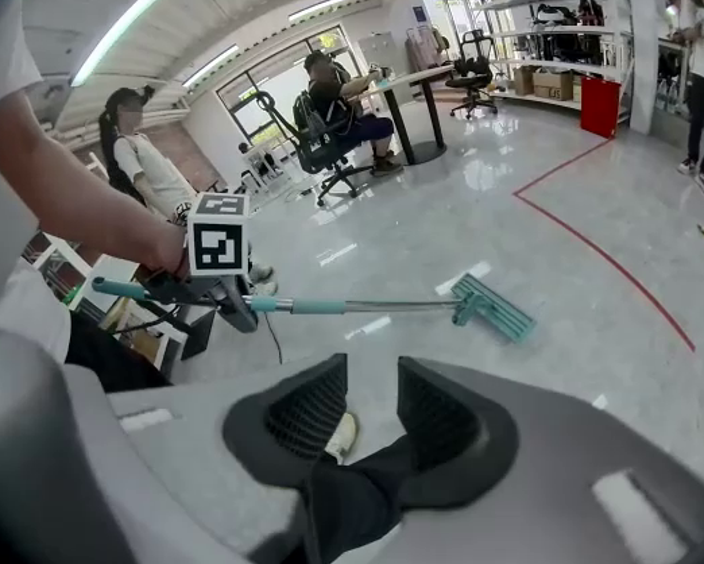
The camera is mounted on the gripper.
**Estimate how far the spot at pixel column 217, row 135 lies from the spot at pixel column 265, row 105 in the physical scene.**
About 160.7 inches

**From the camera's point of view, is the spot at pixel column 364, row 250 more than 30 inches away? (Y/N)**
Y

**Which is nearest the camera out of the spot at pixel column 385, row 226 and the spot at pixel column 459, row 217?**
The spot at pixel column 459, row 217

